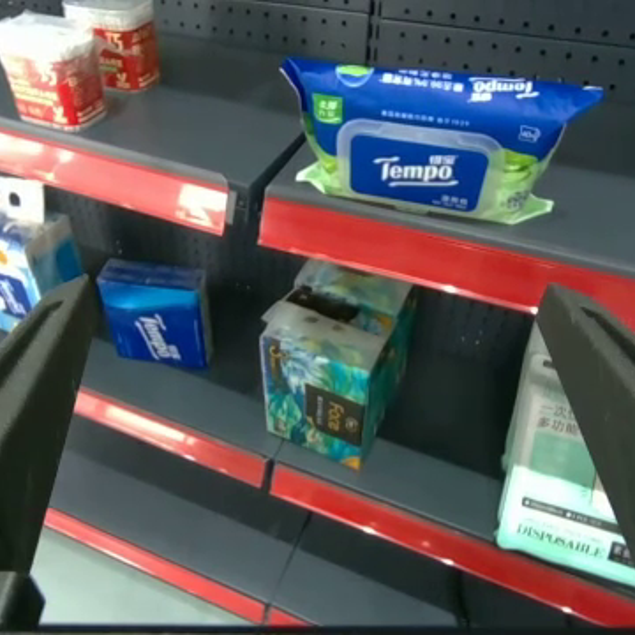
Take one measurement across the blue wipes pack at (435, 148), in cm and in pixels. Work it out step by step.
True span ≈ 9.4 cm
Edges: (430, 213), (443, 71)
Span in pixels = √((443 - 430)² + (213 - 71)²) = 143 px
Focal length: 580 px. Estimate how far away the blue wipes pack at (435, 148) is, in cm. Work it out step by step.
Distance = focal length × true span / span in pixels = 580 × 9.4 / 143 = 38.1 cm
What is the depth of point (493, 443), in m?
0.712
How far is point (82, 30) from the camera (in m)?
0.482
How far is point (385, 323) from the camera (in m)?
0.612
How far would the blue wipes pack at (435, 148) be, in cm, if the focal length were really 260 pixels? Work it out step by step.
Distance = focal length × true span / span in pixels = 260 × 9.4 / 143 = 17.1 cm
